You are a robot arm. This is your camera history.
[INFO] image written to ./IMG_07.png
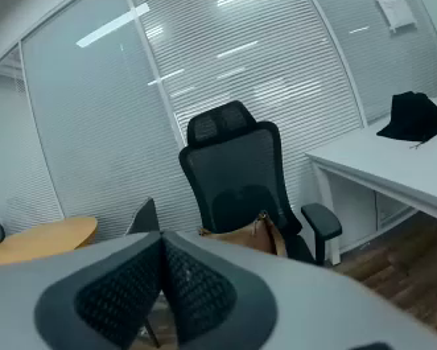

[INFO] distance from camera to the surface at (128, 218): 127 centimeters.
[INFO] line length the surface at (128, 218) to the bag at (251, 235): 87 centimeters.
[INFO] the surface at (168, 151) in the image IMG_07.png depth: 116 centimeters.
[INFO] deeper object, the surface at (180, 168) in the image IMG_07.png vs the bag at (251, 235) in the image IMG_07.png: The surface at (180, 168) in the image IMG_07.png.
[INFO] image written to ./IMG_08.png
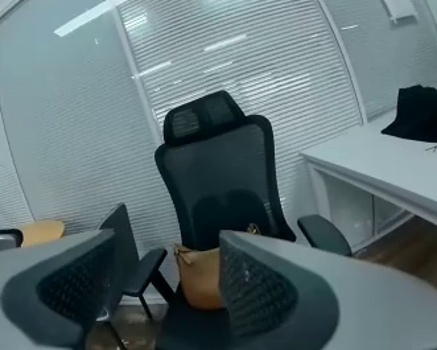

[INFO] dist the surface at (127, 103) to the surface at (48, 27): 80 centimeters.
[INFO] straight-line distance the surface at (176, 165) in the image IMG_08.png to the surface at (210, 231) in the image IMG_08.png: 32 centimeters.
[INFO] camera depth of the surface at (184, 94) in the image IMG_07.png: 108 centimeters.
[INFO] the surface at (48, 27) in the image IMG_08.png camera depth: 71 centimeters.
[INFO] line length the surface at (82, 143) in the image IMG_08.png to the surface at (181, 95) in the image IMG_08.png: 63 centimeters.
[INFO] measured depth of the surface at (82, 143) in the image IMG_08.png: 93 centimeters.
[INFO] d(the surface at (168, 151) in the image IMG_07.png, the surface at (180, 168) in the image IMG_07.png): 13 centimeters.
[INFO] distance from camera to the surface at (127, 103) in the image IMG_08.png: 90 centimeters.
